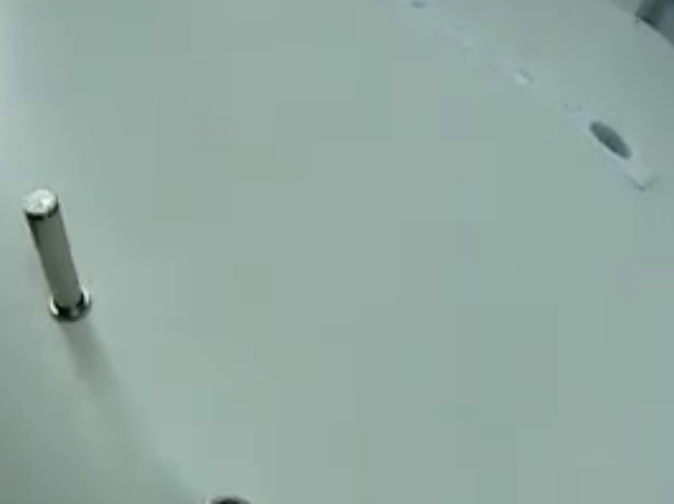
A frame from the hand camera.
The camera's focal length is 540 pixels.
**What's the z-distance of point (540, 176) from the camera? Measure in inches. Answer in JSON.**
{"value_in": 12.7}

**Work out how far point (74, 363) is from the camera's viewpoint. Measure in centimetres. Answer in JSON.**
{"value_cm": 17.5}

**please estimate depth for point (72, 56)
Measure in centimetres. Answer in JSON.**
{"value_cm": 31.1}

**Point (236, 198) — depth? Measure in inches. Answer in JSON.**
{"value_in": 9.8}

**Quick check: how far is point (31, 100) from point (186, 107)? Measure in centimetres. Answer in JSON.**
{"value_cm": 9.5}

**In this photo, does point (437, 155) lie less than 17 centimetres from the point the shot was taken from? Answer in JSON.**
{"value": false}

